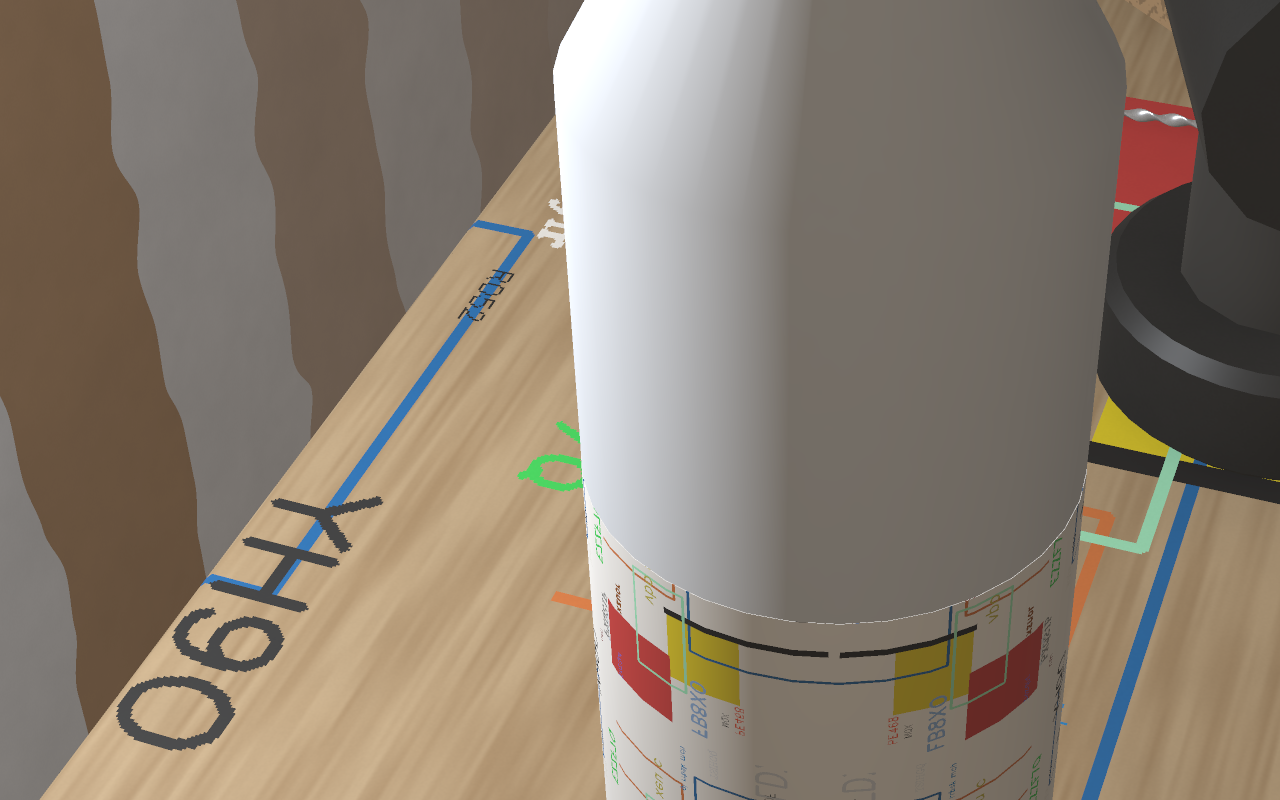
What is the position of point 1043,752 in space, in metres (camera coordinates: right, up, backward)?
(0.074, -0.064, -0.438)

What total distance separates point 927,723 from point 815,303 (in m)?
0.093

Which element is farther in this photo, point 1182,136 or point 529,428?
point 1182,136

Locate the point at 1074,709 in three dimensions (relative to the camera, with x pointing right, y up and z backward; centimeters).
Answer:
(10.5, -7.4, -57.8)

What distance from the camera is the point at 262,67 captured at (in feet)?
3.905

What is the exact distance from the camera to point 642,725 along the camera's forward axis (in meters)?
0.427

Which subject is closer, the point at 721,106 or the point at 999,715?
the point at 721,106

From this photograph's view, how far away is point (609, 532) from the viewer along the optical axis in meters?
0.405

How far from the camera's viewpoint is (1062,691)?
0.443 metres

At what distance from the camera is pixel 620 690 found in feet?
1.410

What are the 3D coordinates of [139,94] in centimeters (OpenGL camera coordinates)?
(-22.7, 13.8, -108.8)

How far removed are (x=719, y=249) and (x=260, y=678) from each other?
0.288 meters

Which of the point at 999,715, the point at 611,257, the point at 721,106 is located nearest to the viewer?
the point at 721,106

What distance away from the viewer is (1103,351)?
659 millimetres

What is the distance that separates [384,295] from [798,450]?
103.4 centimetres

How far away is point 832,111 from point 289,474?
0.349m

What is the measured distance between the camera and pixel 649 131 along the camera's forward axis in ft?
1.133

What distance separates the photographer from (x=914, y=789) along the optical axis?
1.361 feet

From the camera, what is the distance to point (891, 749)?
407 mm

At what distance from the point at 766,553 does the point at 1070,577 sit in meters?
0.067

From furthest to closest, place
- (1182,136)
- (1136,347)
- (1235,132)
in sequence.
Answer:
(1182,136) → (1136,347) → (1235,132)

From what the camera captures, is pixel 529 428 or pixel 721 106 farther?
pixel 529 428

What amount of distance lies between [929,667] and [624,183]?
10.2 cm
